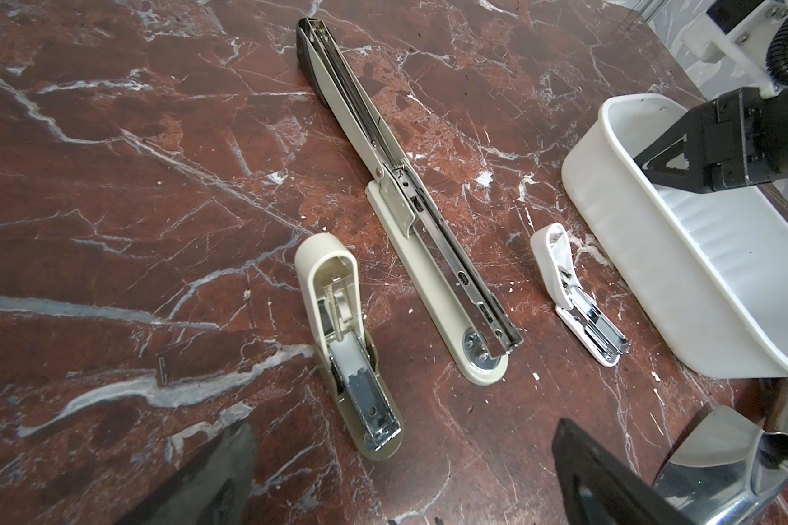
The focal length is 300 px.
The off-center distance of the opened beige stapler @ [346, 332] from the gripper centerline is twenty-seven millimetres to the left.
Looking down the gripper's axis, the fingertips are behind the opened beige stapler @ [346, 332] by sixty-two millimetres.
